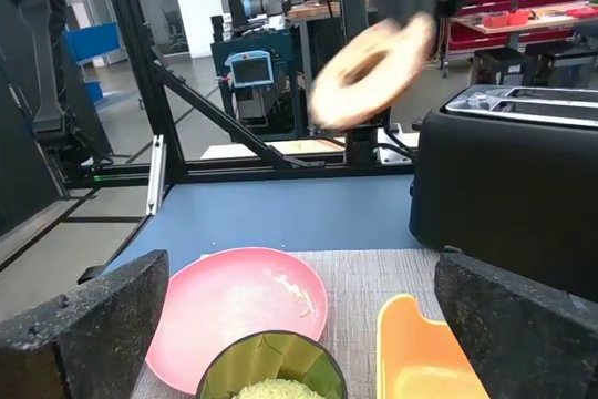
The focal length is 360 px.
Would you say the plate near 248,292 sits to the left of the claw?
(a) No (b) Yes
b
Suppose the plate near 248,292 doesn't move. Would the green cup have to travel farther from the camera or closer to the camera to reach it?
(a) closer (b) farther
b
